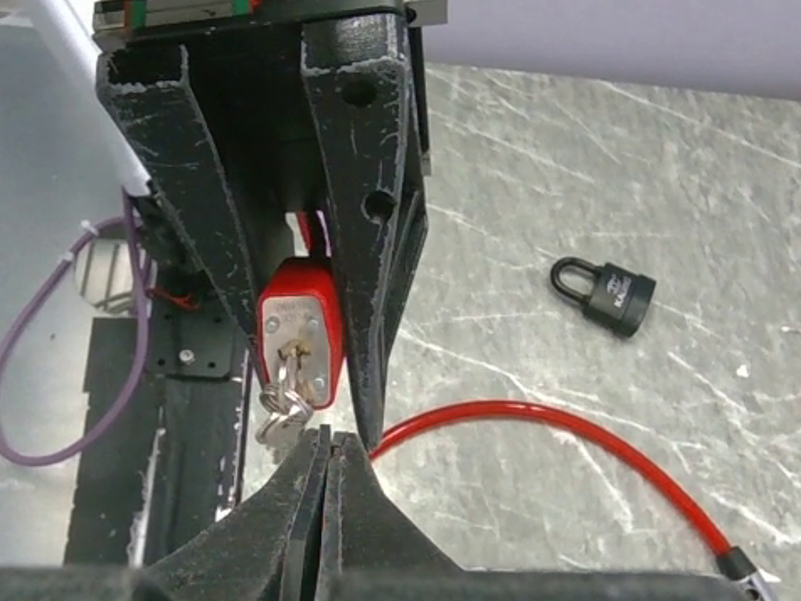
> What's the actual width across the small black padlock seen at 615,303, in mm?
53 millimetres
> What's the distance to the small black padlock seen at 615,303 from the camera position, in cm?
63.4 centimetres
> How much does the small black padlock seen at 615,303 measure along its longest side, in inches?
3.5 inches
